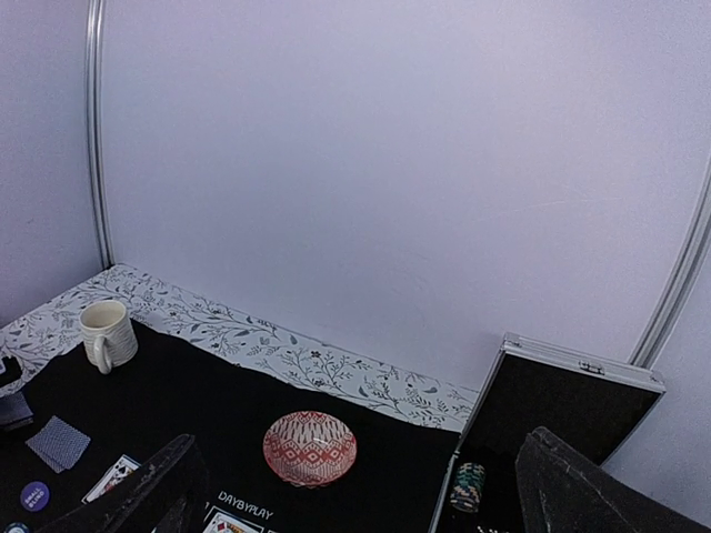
How far from the camera would you say the spot at pixel 469,152 is?
Looking through the camera, the spot at pixel 469,152 is about 49.3 centimeters away.

What's the range from the camera to the spot at pixel 78,150?
Seen from the camera, the spot at pixel 78,150 lies at a depth of 70.7 centimeters.

Tell me how far it is between the spot at pixel 469,152 and the spot at pixel 204,184.
The spot at pixel 469,152 and the spot at pixel 204,184 are 48.0 centimeters apart.

is the camera less than 30 centimeters away from the spot at pixel 352,219
True or false?
false

Find the depth of the spot at pixel 662,261.
Seen from the camera, the spot at pixel 662,261 lies at a depth of 43.4 centimeters.

